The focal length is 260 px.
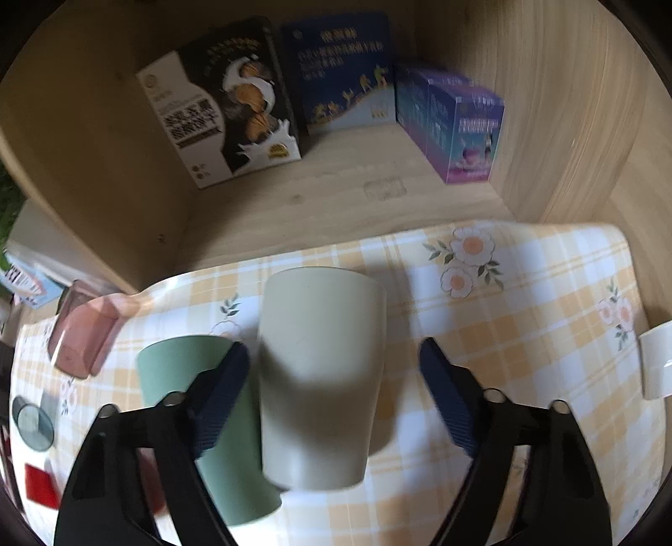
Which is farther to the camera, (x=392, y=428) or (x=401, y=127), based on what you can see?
(x=401, y=127)

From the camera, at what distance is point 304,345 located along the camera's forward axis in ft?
0.36

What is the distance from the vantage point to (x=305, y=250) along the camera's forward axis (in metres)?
0.22

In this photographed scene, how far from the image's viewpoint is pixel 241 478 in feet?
0.30

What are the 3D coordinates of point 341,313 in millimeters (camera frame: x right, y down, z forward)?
(4, 15, 114)

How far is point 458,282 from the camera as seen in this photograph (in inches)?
7.16

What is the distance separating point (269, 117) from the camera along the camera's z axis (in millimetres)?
282

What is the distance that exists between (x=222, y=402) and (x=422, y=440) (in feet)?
0.39

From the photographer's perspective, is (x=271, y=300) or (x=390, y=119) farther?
(x=390, y=119)

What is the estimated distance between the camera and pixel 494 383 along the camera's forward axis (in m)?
0.14

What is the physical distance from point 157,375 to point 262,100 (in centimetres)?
31.4

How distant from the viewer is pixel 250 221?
11.45 inches

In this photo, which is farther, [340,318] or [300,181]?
[300,181]

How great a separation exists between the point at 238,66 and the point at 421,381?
0.36 m

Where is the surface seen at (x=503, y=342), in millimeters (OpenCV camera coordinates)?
(122, 45, 151)

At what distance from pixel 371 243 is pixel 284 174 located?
19.0cm

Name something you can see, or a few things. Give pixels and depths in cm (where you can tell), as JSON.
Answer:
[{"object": "green cup", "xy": [185, 378]}, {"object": "beige cup", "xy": [321, 378], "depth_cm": 10.3}]

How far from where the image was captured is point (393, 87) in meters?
0.32
